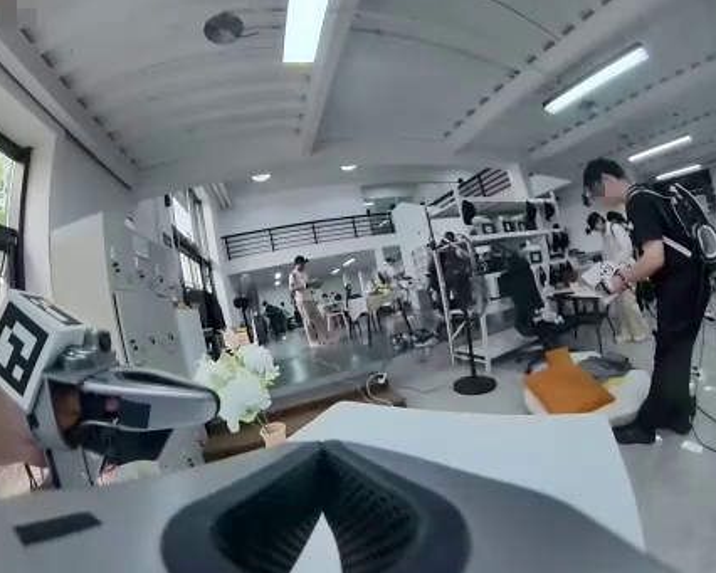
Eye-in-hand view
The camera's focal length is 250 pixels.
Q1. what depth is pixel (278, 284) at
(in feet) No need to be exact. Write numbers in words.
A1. fifteen feet

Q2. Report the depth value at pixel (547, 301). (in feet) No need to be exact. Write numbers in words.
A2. nine feet

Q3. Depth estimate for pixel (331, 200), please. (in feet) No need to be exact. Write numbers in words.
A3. sixteen feet

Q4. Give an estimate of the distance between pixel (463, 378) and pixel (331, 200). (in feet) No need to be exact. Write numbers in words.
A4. thirteen feet

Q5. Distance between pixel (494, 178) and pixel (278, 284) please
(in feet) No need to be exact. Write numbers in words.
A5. twenty-two feet

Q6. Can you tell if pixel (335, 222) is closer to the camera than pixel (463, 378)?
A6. nope

